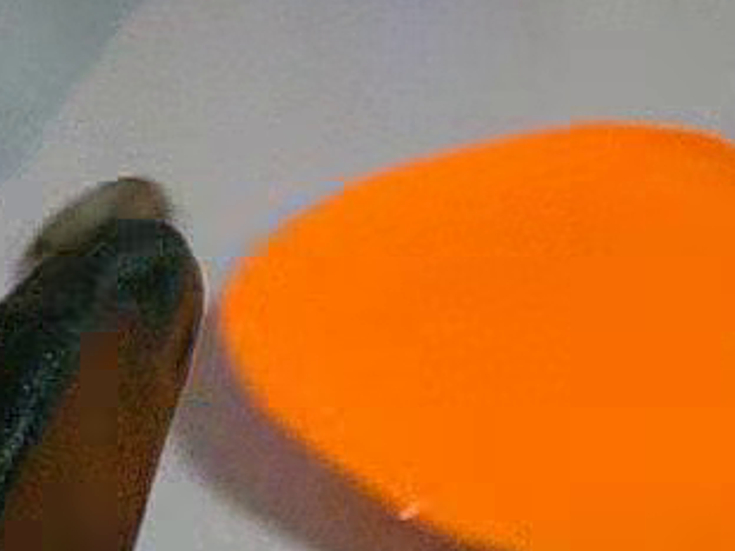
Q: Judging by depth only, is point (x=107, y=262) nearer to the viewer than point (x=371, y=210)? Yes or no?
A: yes
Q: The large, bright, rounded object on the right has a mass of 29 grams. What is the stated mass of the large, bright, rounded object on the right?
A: 29 grams
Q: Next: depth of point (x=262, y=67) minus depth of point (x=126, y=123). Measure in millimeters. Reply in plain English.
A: The offset in depth of point (x=262, y=67) relative to point (x=126, y=123) is 70 millimeters.
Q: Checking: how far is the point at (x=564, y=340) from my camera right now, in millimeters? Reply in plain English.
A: The range from the camera to the point at (x=564, y=340) is 267 millimeters.
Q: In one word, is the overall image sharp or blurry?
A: Blurry
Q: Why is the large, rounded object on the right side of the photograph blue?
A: The large, rounded object on the right is orange, not blue.
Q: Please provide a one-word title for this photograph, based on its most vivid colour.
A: Orange
